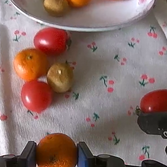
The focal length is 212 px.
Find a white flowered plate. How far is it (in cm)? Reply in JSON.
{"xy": [86, 28], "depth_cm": 18.7}
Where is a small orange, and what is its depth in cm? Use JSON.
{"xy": [57, 154], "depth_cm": 13.7}
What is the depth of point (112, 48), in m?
0.220
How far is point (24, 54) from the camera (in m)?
0.192
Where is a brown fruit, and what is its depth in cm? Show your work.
Location: (60, 76)
Endpoints: (60, 62), (60, 93)
Size in pixels = 93 - 62 = 31 px
Physical size: about 2.7 cm
Depth = focal length * physical size / size in pixels = 212 * 2.7 / 31 = 18.5 cm
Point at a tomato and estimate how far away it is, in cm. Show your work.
Location: (51, 40)
Endpoints: (33, 38), (67, 45)
Size in pixels = sqrt((67 - 33)^2 + (45 - 38)^2) = 35 px
Physical size: about 3.5 cm
Depth = focal length * physical size / size in pixels = 212 * 3.5 / 35 = 21.2 cm
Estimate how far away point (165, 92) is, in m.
0.161
